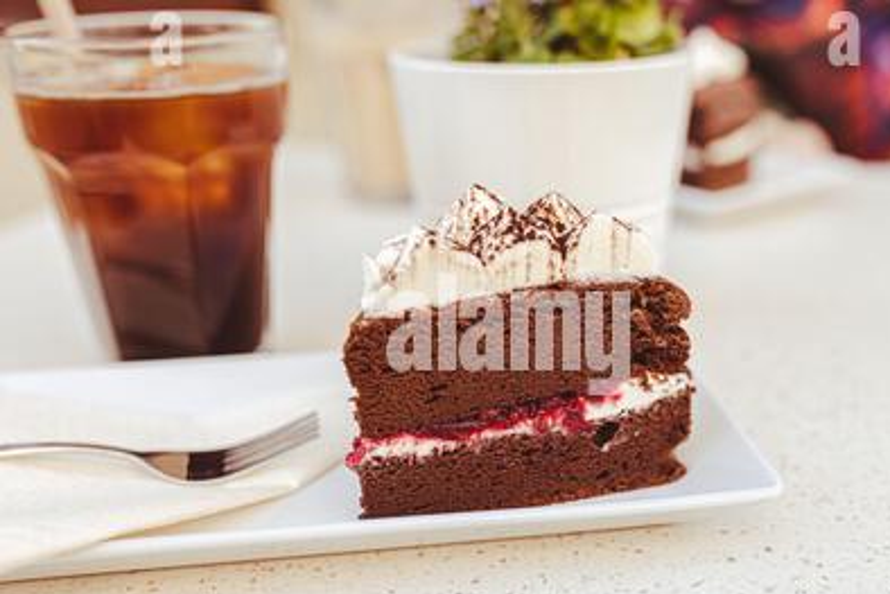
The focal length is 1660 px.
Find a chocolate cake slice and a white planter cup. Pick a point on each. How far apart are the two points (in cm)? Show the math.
Chocolate cake slice: at (516, 364), depth ~ 51.3 cm
White planter cup: at (545, 132), depth ~ 60.7 cm
Offset in the image plane ~ 8.6 cm
Depth offset = 60.7 - 51.3 = 9.4 cm
Distance = sqrt(offset in the image plane**2 + depth offset**2) = sqrt(8.6**2 + 9.4**2) = 12.7 cm
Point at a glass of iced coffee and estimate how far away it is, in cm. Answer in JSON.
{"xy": [161, 170], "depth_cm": 59.0}
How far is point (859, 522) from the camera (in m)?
0.508
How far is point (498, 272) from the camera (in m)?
0.502
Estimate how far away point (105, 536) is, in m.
0.469
